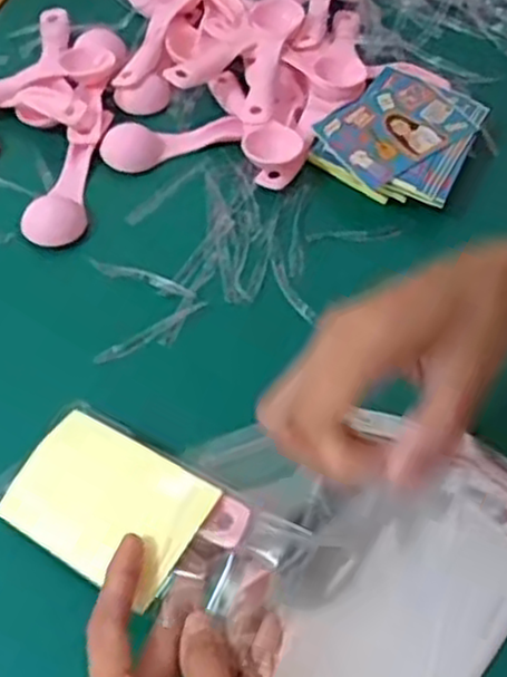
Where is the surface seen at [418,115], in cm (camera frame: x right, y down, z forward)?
(10.3, -13.9, 48.8)

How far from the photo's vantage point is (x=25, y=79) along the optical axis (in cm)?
51.2

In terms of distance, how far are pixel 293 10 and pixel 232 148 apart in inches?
4.47

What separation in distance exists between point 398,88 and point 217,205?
13.9 centimetres

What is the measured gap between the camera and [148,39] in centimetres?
52.7

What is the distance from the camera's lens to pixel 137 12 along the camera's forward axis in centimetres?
56.9

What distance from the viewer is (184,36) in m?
0.545

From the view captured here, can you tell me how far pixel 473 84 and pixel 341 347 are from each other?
1.113ft

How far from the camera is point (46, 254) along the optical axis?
46.5 cm

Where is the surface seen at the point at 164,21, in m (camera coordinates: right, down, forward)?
(-0.059, -0.212, 0.530)

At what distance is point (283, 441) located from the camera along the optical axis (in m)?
0.296

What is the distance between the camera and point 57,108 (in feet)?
1.609

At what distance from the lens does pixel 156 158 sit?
1.659ft

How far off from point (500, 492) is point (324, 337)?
0.151 meters

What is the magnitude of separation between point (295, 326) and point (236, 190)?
0.103m

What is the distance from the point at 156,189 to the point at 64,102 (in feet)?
0.256

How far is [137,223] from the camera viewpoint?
47.8 centimetres

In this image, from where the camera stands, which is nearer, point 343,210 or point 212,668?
point 212,668

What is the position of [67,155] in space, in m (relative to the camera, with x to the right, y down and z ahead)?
(-0.113, -0.112, 0.490)
